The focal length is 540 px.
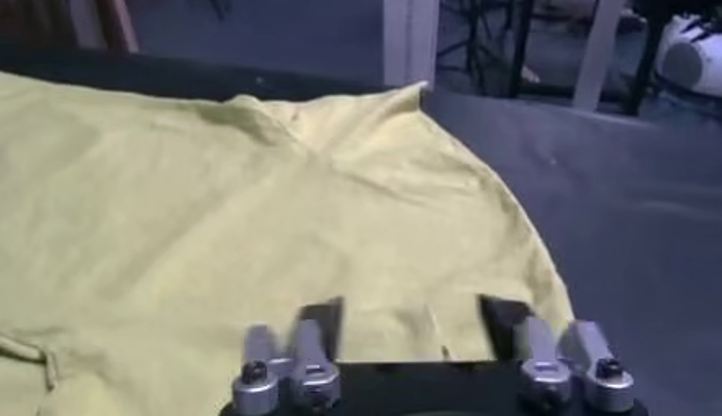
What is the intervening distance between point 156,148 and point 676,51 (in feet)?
8.27

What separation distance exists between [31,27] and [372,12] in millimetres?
2381

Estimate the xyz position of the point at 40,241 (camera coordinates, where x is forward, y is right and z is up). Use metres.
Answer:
(0.334, -0.193, -0.020)

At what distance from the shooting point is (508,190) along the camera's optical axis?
372 millimetres

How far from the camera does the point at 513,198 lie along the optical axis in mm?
365

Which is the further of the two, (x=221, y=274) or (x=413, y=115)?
(x=413, y=115)

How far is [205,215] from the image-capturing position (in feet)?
1.16

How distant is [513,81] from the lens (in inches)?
83.38

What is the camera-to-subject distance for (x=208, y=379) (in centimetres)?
25.8

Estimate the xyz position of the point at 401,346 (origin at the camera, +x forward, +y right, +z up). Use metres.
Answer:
(0.278, 0.021, -0.070)

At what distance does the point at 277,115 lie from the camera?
44.8 centimetres

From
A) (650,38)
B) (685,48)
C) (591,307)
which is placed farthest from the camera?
(685,48)

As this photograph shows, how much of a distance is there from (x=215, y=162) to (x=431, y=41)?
812 millimetres

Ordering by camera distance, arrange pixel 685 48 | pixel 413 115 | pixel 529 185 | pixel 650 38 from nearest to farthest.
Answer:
1. pixel 529 185
2. pixel 413 115
3. pixel 650 38
4. pixel 685 48

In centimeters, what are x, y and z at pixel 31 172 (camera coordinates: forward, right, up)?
(39.3, -23.4, 2.5)

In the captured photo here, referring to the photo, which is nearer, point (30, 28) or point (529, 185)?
point (529, 185)

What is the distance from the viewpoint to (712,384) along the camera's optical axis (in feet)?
0.83

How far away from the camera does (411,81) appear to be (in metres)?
1.17

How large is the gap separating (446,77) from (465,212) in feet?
7.12

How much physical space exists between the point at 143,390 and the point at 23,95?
0.36 meters

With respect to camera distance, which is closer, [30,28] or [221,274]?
[221,274]

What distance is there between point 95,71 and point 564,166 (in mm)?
449

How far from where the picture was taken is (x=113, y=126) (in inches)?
17.52
